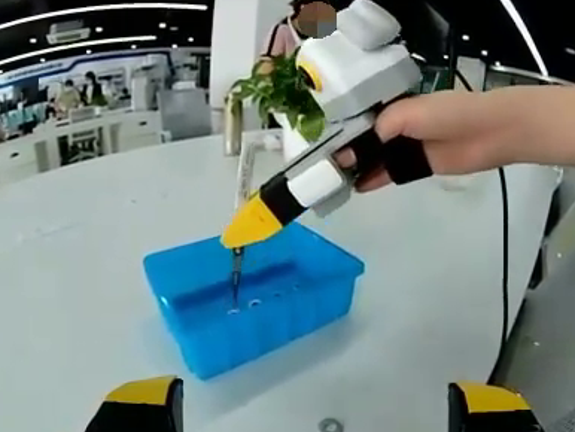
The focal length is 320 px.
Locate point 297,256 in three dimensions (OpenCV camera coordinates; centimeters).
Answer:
(1.1, 4.6, 34.7)

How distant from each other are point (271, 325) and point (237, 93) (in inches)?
27.89

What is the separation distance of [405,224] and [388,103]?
324 mm

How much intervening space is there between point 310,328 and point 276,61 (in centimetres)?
67.6

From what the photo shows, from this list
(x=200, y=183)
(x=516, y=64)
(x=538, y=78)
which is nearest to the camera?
(x=200, y=183)

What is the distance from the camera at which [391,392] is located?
7.83 inches

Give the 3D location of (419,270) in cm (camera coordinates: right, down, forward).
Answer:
(16.0, 6.6, 35.4)

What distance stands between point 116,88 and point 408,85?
223.93 inches

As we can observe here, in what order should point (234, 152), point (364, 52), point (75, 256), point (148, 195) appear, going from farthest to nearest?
point (234, 152) > point (148, 195) > point (75, 256) > point (364, 52)

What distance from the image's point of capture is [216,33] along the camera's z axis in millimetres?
3122

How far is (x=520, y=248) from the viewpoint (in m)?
0.402

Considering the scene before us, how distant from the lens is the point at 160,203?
54.6 cm

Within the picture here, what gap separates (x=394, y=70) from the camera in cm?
18.1

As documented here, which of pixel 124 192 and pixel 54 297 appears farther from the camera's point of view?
pixel 124 192

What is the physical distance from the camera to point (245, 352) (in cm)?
22.0

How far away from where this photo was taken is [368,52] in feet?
0.604

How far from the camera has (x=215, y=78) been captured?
10.860ft

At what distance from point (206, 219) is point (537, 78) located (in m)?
5.659

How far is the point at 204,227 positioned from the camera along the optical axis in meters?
0.460

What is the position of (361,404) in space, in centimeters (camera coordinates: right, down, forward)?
(5.0, 13.5, 19.1)

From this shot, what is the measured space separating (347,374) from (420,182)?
1.907 ft

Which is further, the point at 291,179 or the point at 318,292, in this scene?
the point at 318,292

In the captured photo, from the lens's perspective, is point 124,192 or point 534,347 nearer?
point 534,347
